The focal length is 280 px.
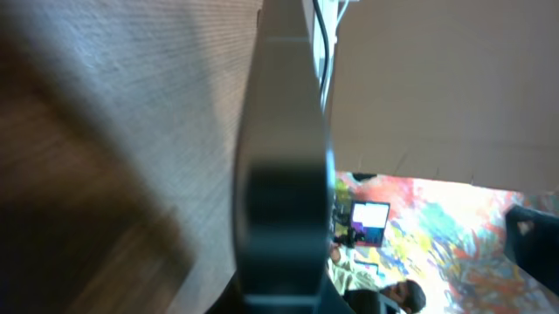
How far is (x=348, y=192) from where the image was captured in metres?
2.685

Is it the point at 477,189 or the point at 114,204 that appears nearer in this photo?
the point at 114,204

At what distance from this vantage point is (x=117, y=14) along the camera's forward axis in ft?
0.253

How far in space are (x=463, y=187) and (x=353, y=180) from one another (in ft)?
2.975

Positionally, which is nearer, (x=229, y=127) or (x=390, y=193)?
(x=229, y=127)

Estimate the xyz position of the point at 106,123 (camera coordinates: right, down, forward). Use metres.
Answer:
(-0.048, -0.010, 0.078)

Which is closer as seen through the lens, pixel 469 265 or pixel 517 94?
pixel 517 94

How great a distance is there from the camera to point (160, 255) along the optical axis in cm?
11.0

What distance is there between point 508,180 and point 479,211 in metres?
1.952

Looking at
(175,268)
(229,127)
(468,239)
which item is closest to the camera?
(175,268)

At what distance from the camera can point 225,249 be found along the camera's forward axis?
6.94 inches

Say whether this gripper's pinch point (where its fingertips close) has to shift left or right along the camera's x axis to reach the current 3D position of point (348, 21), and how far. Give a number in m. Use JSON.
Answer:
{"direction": "right", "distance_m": 0.180}

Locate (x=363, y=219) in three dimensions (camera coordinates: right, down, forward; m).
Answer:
(0.781, 0.577, 2.640)

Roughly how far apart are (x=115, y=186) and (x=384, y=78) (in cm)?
80.4

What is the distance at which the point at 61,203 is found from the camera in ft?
0.224

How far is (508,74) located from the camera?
694mm

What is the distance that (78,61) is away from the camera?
0.222 ft

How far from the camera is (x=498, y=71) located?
2.290 feet

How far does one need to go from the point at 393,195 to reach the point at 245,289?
107.75 inches

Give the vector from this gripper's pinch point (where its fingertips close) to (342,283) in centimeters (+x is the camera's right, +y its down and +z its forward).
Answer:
(41.3, 79.1, 175.6)

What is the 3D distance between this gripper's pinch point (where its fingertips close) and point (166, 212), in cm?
4.8

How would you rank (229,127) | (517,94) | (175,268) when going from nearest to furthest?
(175,268) → (229,127) → (517,94)

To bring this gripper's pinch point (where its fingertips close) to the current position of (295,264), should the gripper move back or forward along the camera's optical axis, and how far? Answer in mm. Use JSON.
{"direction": "back", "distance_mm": 39}

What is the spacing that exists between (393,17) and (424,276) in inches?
113.93

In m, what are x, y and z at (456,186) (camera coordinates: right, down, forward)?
(1.493, 0.242, 2.379)

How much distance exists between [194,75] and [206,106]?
17 mm

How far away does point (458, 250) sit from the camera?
8.628 feet
